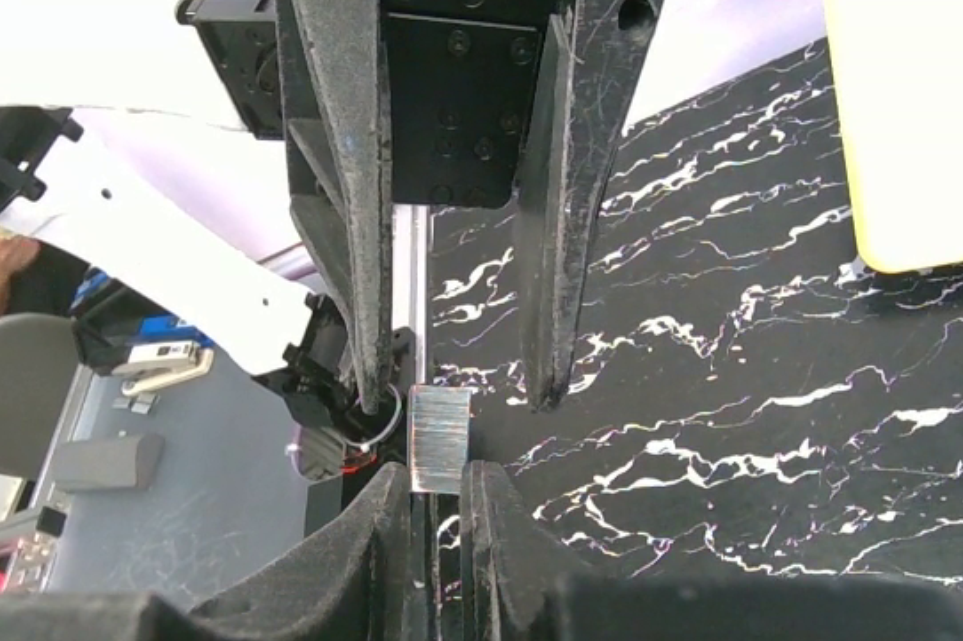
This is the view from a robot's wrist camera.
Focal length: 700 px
[request] Longest visible extent of the small grey block at (x=437, y=407) in metres?
[reply] 0.023 meters.
[request] What width must the gripper clear to close on the small grey block at (x=437, y=407) in metres?
[reply] 0.012 meters.
[request] Give the depth of the small grey block at (x=437, y=407) relative to the camera. (Unit: metres)
[reply] 0.147 meters.
